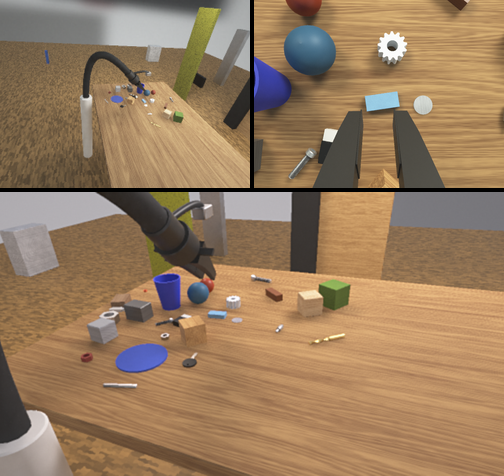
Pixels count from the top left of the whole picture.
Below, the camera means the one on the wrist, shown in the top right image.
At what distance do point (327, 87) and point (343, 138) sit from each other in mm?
143

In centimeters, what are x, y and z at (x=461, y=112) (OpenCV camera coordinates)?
(10.9, 2.5, 23.1)

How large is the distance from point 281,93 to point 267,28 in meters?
0.101

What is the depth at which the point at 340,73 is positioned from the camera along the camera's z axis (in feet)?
0.760

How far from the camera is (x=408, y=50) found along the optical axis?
0.772ft

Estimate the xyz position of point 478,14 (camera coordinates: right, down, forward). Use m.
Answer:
(0.138, -0.110, 0.241)

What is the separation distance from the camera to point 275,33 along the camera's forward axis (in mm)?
234

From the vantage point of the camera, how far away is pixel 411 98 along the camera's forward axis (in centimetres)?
23.1

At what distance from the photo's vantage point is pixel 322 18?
237 mm

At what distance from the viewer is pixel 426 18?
9.41 inches

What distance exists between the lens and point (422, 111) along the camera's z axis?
228 millimetres

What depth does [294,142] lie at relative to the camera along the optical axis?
22.4 cm

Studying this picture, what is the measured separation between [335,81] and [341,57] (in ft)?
0.110

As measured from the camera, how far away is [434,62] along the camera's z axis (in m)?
0.235

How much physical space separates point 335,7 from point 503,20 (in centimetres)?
23.2

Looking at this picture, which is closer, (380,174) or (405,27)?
(380,174)

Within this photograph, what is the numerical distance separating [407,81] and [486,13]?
145 millimetres

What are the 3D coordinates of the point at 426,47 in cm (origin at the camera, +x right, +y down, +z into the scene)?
(6.5, -6.3, 23.6)

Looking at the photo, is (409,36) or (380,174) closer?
(380,174)

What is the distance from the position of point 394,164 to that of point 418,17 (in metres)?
0.200
